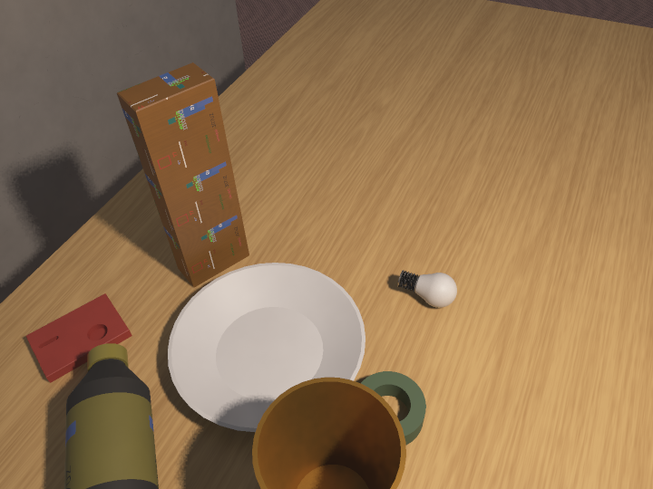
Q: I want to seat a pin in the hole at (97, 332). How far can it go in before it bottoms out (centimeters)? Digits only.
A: 0.7
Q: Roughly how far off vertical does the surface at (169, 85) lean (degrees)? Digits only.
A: 90
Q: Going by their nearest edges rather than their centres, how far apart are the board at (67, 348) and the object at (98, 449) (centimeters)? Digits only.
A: 2.6
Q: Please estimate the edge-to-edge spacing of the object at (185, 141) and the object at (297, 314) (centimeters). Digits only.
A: 2.3
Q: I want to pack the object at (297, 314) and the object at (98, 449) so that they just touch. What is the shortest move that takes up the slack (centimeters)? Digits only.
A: 1.8
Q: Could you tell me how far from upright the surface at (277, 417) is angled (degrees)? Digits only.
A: 7
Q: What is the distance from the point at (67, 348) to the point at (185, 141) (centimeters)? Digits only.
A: 20.9
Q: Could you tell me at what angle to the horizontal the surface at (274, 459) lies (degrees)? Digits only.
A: 82
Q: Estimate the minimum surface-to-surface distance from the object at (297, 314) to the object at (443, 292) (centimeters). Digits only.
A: 4.8
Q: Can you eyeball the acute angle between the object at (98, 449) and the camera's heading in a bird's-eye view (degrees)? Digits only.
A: 15
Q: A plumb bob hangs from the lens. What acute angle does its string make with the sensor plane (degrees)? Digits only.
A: 48
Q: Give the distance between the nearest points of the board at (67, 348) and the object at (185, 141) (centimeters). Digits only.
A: 6.9
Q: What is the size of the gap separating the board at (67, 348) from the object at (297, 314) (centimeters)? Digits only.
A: 4.7
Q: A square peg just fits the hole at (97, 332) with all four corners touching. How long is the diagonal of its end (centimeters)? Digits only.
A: 1.7
